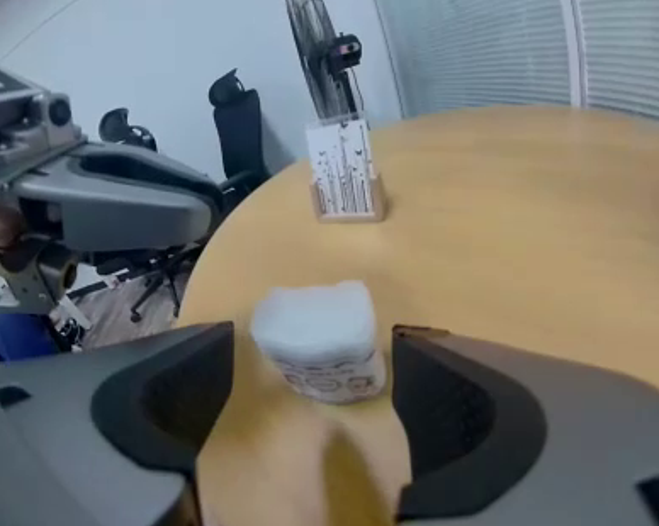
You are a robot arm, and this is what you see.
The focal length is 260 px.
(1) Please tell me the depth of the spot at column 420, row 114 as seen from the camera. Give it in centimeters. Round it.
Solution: 129 cm.
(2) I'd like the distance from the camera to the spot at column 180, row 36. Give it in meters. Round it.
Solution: 1.02 m.
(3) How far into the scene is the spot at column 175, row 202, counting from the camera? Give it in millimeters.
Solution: 105 mm.
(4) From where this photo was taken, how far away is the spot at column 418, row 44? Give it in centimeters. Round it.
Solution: 95 cm.
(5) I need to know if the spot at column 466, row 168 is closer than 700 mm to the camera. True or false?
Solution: True.
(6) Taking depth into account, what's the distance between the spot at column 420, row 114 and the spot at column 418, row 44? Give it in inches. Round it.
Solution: 16 in.
